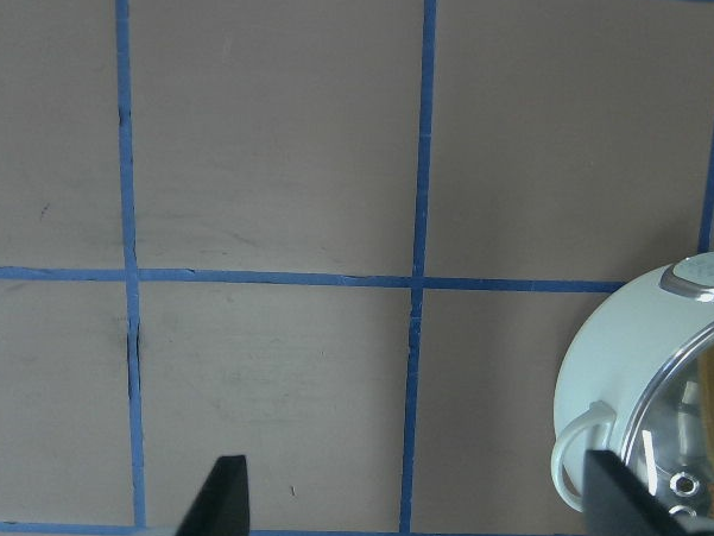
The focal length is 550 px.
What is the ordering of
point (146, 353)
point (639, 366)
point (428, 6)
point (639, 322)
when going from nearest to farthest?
point (639, 366) < point (639, 322) < point (428, 6) < point (146, 353)

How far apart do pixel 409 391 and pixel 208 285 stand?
195 millimetres

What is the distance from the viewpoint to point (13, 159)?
0.45 m

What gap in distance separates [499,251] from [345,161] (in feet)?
0.49

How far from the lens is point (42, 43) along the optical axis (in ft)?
1.42

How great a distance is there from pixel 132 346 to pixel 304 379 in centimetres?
15.0

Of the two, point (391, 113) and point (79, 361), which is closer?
point (391, 113)

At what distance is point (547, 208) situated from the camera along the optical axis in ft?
1.48

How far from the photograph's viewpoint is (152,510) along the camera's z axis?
0.50 m

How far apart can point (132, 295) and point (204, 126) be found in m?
0.15

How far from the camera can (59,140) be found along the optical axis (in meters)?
0.45

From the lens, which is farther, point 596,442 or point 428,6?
point 428,6

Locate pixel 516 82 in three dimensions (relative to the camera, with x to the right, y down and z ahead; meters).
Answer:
(0.127, -0.148, 0.436)

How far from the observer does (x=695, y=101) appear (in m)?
0.44

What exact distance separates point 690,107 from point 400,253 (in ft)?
0.86

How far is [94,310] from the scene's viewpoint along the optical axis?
0.47 meters

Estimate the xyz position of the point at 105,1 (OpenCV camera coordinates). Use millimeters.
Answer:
(-195, -206, 428)

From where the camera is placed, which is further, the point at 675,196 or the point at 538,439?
the point at 538,439

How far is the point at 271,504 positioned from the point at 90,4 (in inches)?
17.45

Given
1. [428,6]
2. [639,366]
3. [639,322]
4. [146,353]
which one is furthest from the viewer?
[146,353]

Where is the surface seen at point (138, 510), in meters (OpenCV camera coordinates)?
(-0.197, 0.219, 0.501)

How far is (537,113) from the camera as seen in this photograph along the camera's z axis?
44.0cm

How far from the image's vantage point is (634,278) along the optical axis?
0.46 meters
